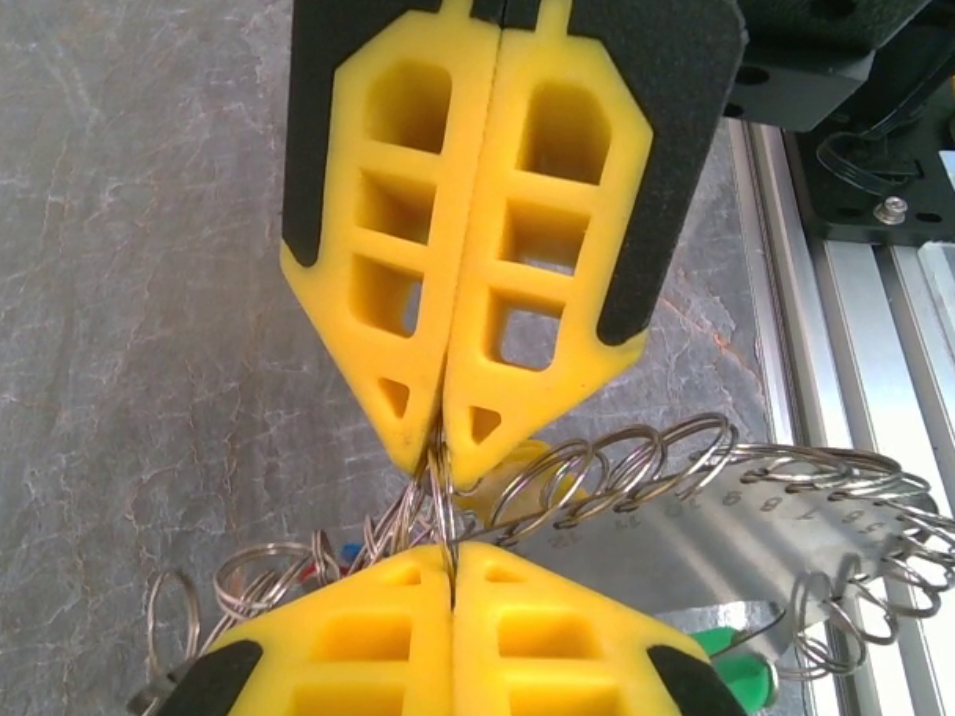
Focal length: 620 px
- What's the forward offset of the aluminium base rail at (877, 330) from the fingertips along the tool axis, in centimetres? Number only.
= 17.7
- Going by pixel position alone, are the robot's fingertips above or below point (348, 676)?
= above
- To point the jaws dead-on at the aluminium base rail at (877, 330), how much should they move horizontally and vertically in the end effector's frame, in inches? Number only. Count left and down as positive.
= -7.3, 1.5
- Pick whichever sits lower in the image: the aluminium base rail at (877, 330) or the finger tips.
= the finger tips
